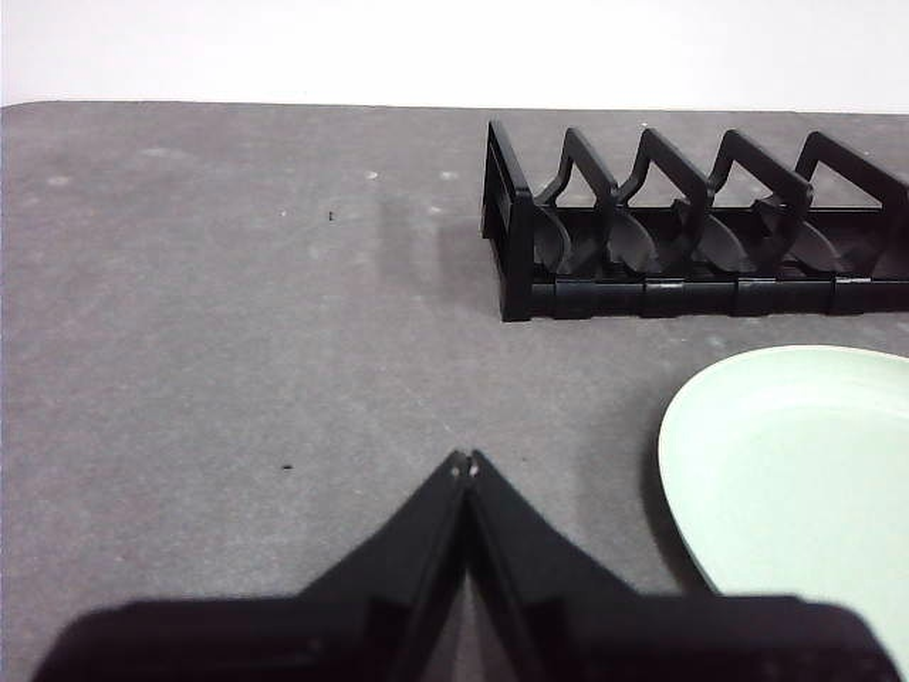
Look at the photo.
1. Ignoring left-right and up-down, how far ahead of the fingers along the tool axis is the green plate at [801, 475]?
12.4 centimeters
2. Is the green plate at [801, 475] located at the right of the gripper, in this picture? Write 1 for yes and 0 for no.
1
